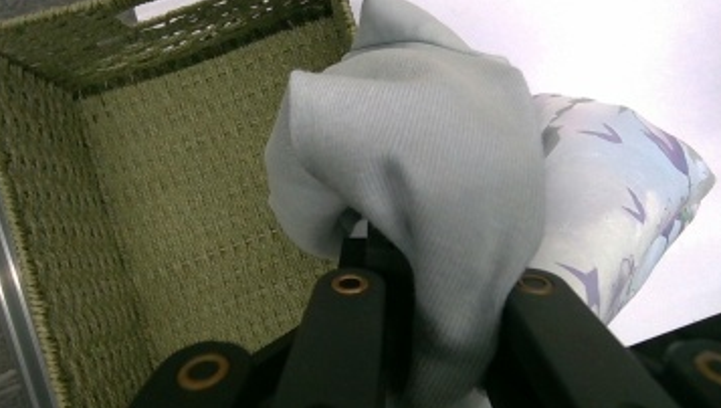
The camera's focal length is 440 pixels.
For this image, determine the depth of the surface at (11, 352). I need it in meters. 1.072 meters.
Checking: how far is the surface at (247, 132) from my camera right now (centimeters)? 39.9 centimeters.
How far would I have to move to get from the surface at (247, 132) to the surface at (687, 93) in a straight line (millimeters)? 416 millimeters.
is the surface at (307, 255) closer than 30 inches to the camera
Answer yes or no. Yes.
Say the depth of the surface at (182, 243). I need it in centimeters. 39.9 centimeters.
